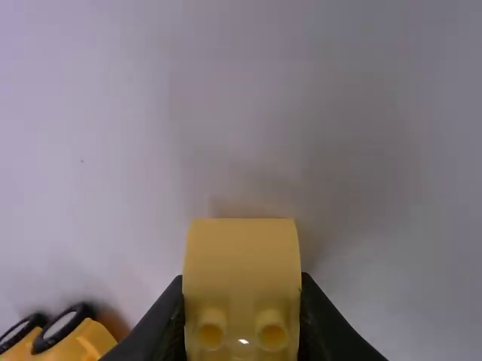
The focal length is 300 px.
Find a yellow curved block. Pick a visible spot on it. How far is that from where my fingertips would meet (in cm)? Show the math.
Where the fingertips would meet: pixel (244, 292), depth ≈ 9.5 cm
Yellow curved block: pixel (242, 280), depth ≈ 7.7 cm
Ahead = object depth - fingertip depth = 7.7 - 9.5 = -1.8 cm
Right of the fingertips ≈ -0.1 cm
Down from the fingertips ≈ -1.0 cm
Straight-line distance = √(ahead² + right² + down²) = √((-1.8)² + (-0.1)² + (-1.0)²) = 2.1 cm
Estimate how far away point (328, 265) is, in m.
0.093
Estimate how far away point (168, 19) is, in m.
0.077
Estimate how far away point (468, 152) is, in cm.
6.7
